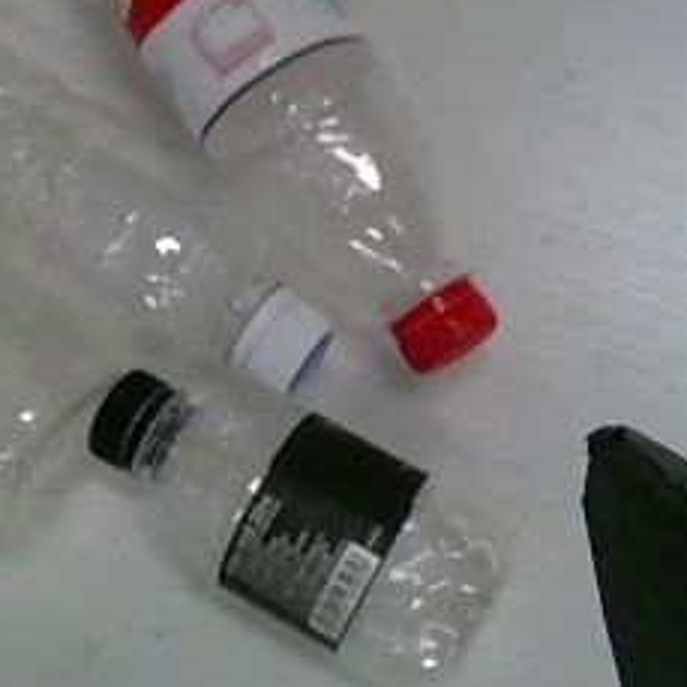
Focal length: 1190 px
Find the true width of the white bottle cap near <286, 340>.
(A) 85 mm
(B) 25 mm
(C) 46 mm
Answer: B
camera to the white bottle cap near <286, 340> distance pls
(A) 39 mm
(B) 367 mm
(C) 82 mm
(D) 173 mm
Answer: B
